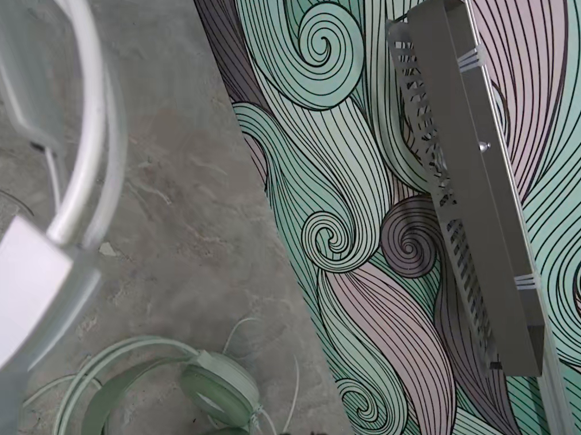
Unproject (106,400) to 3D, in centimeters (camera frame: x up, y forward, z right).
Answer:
(-19.2, 43.2, -20.4)

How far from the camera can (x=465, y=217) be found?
1.358 ft

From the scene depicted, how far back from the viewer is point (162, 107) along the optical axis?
0.58m

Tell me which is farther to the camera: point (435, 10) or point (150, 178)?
point (150, 178)

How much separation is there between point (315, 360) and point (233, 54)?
21.75 inches

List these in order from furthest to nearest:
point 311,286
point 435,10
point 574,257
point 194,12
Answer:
1. point 311,286
2. point 194,12
3. point 574,257
4. point 435,10

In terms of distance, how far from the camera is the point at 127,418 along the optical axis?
44.7cm

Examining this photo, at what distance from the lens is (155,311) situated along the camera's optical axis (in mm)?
505

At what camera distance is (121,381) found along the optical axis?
44.6 centimetres

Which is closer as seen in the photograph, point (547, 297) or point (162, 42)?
point (547, 297)

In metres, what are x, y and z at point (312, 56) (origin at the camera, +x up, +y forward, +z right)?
(0.240, 0.630, 0.038)

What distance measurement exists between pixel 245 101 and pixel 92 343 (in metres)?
0.46

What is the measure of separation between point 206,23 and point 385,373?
68.9cm

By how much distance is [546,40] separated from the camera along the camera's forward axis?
462 mm

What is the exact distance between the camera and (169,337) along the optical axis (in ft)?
1.68

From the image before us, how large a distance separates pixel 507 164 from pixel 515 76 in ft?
0.34

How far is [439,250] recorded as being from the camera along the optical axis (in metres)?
0.61

